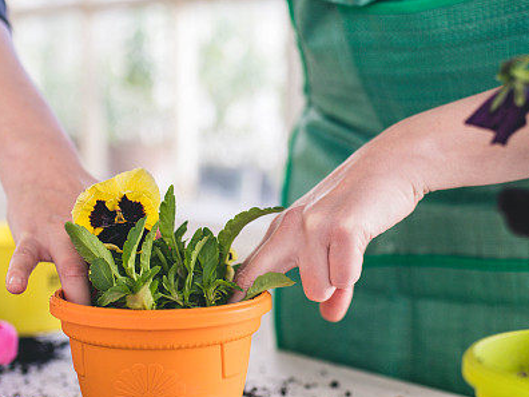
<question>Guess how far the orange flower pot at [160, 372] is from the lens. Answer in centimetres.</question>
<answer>The orange flower pot at [160, 372] sits about 63.2 cm away.</answer>
